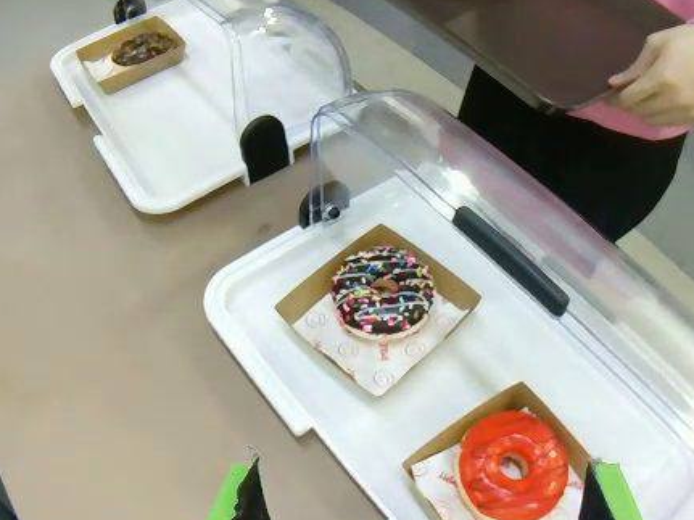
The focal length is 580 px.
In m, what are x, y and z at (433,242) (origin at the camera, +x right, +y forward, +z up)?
(0.089, 0.597, 0.019)

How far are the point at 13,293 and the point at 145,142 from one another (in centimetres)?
24.9

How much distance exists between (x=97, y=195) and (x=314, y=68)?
294 mm

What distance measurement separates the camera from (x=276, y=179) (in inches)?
26.11

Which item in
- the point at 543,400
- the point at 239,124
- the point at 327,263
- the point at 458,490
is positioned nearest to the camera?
the point at 458,490

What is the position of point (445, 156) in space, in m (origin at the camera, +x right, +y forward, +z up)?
(0.071, 0.419, 0.076)

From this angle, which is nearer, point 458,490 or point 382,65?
point 458,490

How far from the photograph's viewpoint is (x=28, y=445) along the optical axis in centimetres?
46.7

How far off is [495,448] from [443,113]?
10.92 inches

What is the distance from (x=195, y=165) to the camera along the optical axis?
26.44 inches

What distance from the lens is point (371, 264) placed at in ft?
1.760

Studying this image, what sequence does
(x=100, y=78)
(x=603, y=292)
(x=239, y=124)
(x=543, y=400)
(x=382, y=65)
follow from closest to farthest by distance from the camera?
(x=603, y=292) → (x=543, y=400) → (x=239, y=124) → (x=100, y=78) → (x=382, y=65)

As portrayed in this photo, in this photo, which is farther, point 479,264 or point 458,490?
point 479,264

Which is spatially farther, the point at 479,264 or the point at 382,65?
the point at 382,65

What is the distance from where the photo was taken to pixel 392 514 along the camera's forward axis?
0.413 m

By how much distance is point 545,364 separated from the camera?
1.670 feet

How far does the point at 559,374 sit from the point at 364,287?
197mm

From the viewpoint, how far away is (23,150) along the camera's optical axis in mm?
716

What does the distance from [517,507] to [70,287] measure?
486mm

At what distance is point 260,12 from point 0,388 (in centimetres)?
45.2

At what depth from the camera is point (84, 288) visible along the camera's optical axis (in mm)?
572

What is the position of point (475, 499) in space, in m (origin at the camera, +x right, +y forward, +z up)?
(0.096, 0.410, -0.182)

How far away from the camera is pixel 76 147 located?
0.711 meters
